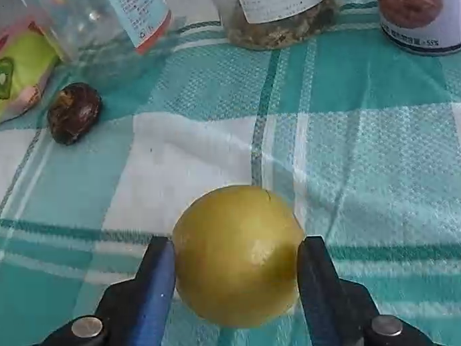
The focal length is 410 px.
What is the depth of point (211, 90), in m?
0.239
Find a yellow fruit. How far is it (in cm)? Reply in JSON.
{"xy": [238, 255], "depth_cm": 11.1}
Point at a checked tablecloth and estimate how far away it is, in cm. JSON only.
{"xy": [429, 191], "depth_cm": 15.5}
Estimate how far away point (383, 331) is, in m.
0.072
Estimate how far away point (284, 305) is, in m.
0.119
